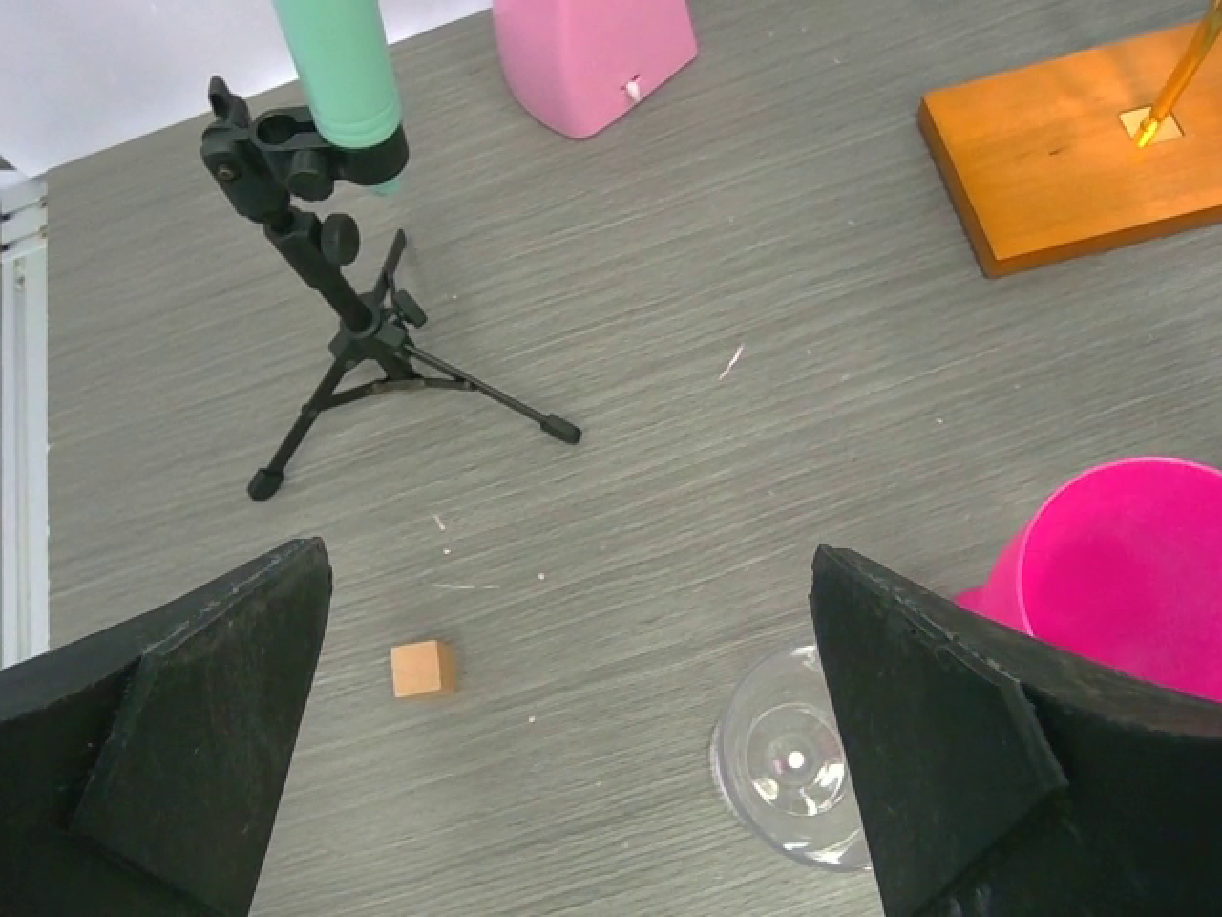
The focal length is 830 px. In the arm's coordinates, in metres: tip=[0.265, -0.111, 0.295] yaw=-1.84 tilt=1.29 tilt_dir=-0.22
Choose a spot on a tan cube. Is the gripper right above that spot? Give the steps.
Tan cube: pixel (422, 660)
Where the gripper would land: (668, 725)
Offset right in the picture ≈ -0.119 m
Offset up in the picture ≈ 0.032 m
Picture right, in the arm's axes = (cos(yaw), sin(yaw)) = (cos(-1.84), sin(-1.84)) = (-0.266, -0.964)
Picture up, in the arm's axes = (-sin(yaw), cos(yaw)) = (0.964, -0.266)
Move = offset right × picture right + offset up × picture up = -0.119 × (-0.266, -0.964) + 0.032 × (0.964, -0.266) = (0.063, 0.106) m
Goal = tip + move = (0.265, -0.111) + (0.063, 0.106) = (0.328, -0.005) m
Distance to move = √(0.063² + 0.106²) = 0.123 m
Lined up (within 0.02 m)? 0.123 ≥ 0.02, so no
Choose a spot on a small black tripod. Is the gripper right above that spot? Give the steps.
Small black tripod: pixel (270, 157)
Where the gripper would land: (668, 725)
Offset right in the picture ≈ -0.125 m
Offset up in the picture ≈ 0.183 m
Picture right, in the arm's axes = (cos(yaw), sin(yaw)) = (cos(-1.84), sin(-1.84)) = (-0.266, -0.964)
Picture up, in the arm's axes = (-sin(yaw), cos(yaw)) = (0.964, -0.266)
Move = offset right × picture right + offset up × picture up = -0.125 × (-0.266, -0.964) + 0.183 × (0.964, -0.266) = (0.210, 0.072) m
Goal = tip + move = (0.265, -0.111) + (0.210, 0.072) = (0.475, -0.039) m
Distance to move = √(0.210² + 0.072²) = 0.222 m
Lined up (within 0.02 m)? 0.222 ≥ 0.02, so no
